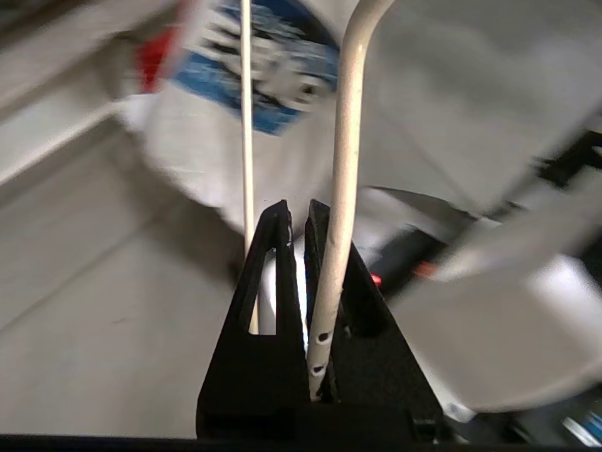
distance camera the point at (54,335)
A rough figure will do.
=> 828 mm
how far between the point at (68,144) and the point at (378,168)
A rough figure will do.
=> 736 mm
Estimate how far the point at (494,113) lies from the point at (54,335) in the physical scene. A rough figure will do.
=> 1197 mm
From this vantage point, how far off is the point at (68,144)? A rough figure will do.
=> 889 mm
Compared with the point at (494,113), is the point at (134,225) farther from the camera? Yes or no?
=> no
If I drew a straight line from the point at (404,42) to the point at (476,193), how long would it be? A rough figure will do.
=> 455 mm
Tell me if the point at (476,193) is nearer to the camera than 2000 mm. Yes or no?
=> yes
